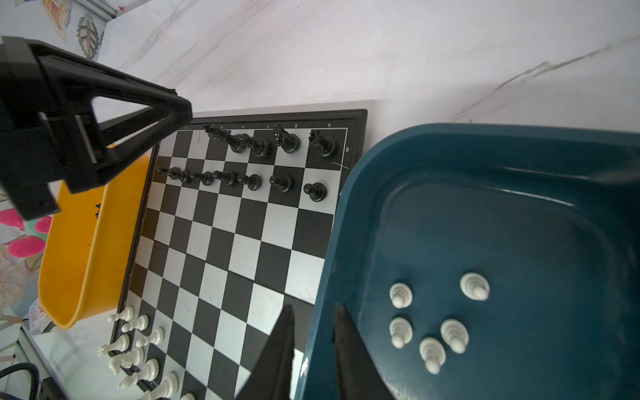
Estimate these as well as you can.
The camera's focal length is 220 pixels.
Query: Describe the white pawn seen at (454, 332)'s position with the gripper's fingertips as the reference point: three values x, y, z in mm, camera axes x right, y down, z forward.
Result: (93, 36, 50)
